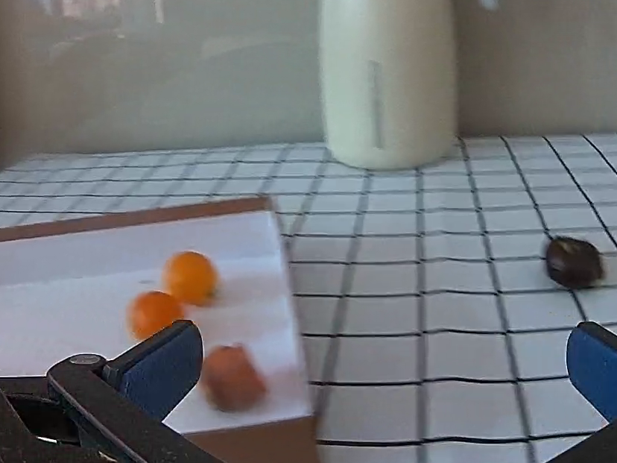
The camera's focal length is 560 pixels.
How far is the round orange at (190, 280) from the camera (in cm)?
33.8
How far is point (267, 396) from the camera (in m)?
0.244
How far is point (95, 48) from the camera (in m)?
0.610
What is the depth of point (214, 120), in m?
0.637
